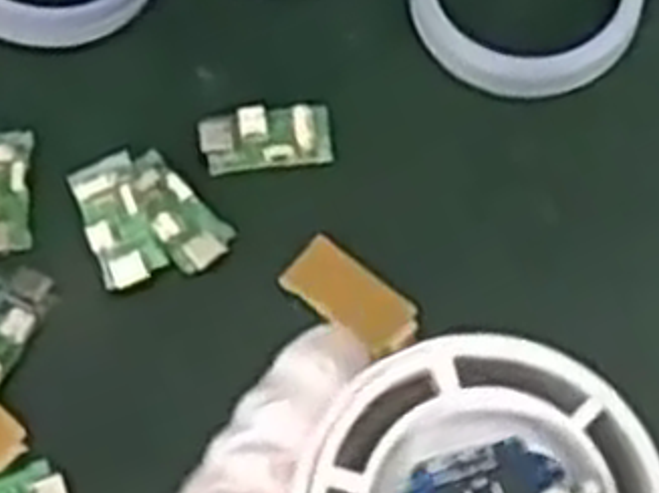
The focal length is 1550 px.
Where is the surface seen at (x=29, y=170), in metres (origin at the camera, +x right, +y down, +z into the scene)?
(-0.073, -0.019, 0.378)

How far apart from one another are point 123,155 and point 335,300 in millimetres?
63

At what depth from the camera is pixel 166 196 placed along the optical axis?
37.7 centimetres

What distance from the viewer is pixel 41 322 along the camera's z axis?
0.361 meters

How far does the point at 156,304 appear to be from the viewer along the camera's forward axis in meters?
0.371

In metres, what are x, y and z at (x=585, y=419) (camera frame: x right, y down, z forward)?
(0.040, 0.027, 0.241)

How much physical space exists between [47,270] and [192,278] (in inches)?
1.35

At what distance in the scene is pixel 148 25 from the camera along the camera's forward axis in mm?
399

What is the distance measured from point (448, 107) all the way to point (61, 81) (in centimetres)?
9.8

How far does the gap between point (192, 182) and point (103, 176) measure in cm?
2.2

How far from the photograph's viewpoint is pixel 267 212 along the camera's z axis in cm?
38.0

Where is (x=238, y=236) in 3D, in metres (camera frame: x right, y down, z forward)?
(-0.022, -0.003, 0.378)

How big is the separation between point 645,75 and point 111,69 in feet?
0.445

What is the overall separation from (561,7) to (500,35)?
0.058 ft

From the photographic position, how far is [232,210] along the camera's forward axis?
0.380m

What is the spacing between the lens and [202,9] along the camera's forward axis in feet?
1.314

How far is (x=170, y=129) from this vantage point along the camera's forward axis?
0.387 m

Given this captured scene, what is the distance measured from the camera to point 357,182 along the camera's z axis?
0.385 metres
